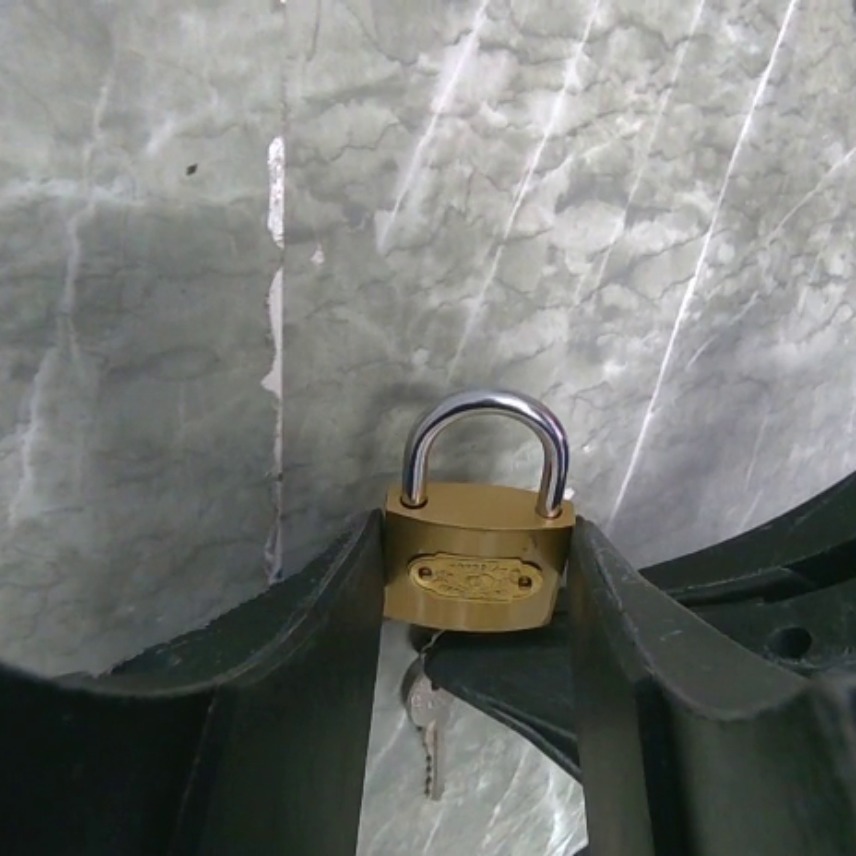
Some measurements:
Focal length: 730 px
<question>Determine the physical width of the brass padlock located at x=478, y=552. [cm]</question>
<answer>3.6 cm</answer>
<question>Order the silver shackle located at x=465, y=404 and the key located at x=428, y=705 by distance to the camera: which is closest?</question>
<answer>the silver shackle</answer>
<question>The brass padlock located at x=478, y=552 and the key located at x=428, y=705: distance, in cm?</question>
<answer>6.3 cm</answer>
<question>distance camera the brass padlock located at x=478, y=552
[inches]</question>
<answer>5.5 in</answer>
